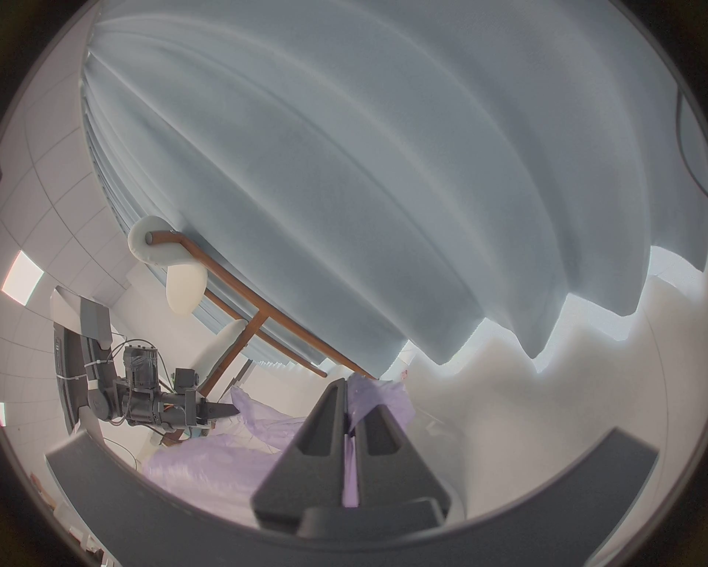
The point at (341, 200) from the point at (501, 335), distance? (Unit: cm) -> It's about 39.4 cm.
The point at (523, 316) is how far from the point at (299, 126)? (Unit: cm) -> Close to 42.2 cm.
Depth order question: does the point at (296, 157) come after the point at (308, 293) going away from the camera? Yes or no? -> No
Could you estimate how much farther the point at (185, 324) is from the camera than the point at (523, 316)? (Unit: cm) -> Roughly 207.8 cm.
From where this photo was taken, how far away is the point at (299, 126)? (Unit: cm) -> Looks like 23.8 cm.
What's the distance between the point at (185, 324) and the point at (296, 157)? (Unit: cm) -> I get 326.9 cm.
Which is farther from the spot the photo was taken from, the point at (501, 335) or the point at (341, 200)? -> The point at (501, 335) lies farther out.
